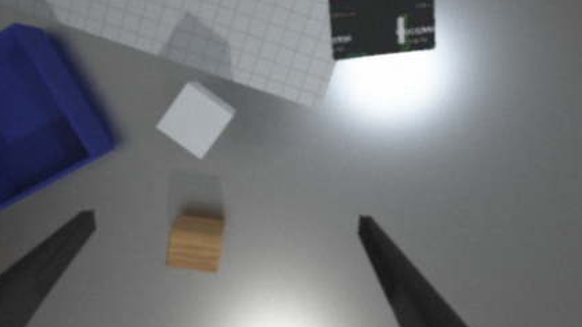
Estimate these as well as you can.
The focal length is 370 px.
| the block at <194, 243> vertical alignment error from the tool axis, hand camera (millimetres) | down by 109 |
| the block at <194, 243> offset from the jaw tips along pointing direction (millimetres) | 146 |
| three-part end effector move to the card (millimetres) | right by 114; up by 64; forward by 205 |
